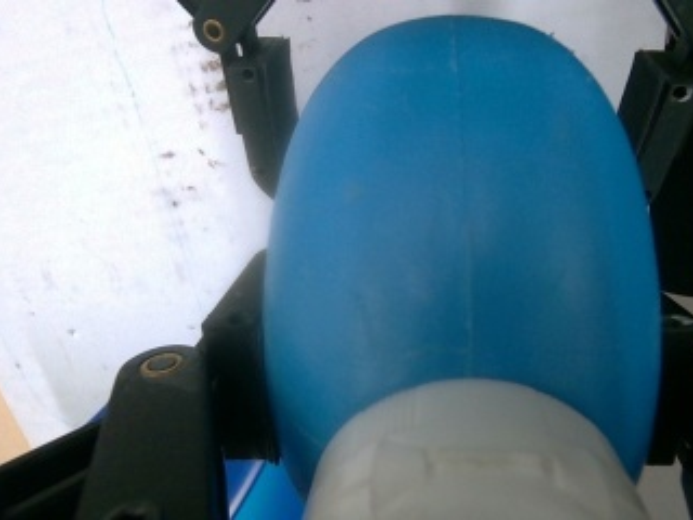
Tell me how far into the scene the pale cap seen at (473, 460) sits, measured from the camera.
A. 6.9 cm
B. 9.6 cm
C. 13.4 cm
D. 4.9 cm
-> D
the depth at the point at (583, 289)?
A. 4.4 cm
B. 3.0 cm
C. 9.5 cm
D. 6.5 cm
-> D
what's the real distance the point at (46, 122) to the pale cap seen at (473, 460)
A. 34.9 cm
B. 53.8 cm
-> A
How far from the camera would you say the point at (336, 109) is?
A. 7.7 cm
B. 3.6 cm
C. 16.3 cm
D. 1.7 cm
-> A
